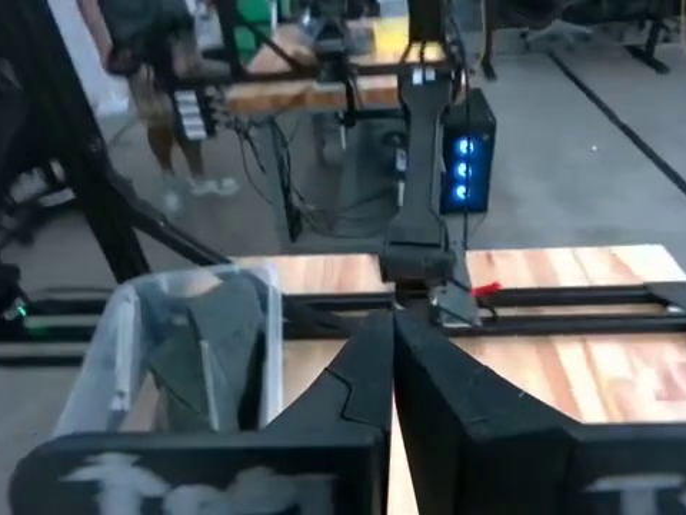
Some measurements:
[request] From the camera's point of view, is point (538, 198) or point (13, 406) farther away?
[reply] Of point (13, 406) and point (538, 198), the one with the larger depth is point (538, 198).
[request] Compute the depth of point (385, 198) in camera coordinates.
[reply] The z-distance from the camera to point (385, 198) is 7.4 ft.
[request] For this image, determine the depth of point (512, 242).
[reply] From the viewpoint of this photo, point (512, 242) is 7.2 ft away.
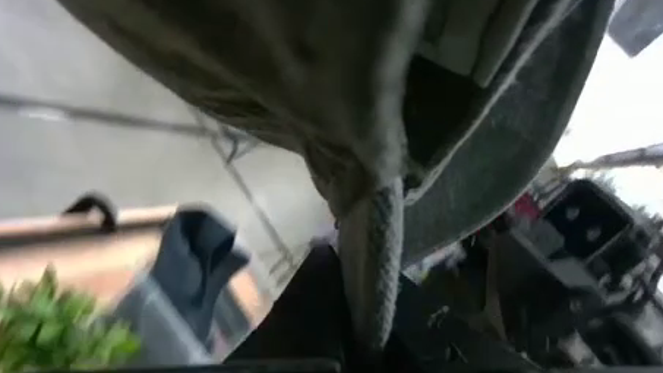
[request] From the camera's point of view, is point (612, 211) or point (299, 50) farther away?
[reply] Of point (299, 50) and point (612, 211), the one with the larger depth is point (612, 211).
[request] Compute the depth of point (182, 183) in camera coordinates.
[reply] The z-distance from the camera to point (182, 183) is 8.9 ft.
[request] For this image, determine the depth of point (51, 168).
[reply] From the viewpoint of this photo, point (51, 168) is 6.4 ft away.
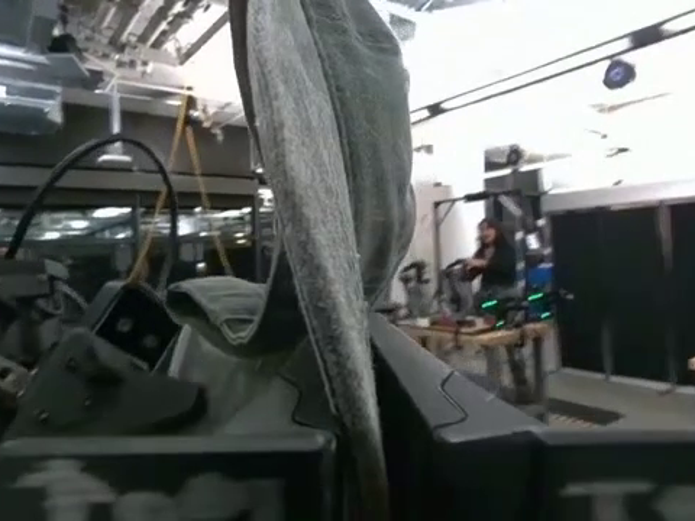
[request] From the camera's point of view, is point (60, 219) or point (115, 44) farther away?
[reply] Of point (115, 44) and point (60, 219), the one with the larger depth is point (60, 219).
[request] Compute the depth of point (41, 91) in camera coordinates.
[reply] The z-distance from the camera to point (41, 91) is 13.0 ft.
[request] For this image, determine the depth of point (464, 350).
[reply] From the viewpoint of this photo, point (464, 350) is 12.2 ft away.
